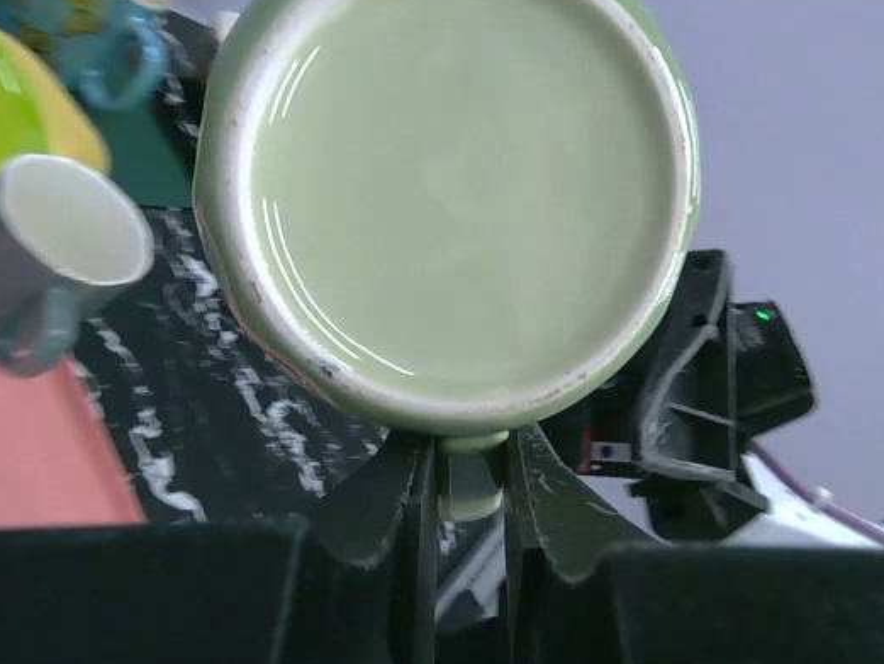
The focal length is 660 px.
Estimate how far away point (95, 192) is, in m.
0.372
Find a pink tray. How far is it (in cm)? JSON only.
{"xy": [27, 454], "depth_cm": 38.2}
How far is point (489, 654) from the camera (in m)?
0.546
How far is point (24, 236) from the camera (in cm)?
31.8
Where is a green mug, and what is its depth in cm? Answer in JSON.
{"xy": [450, 165], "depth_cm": 9.7}
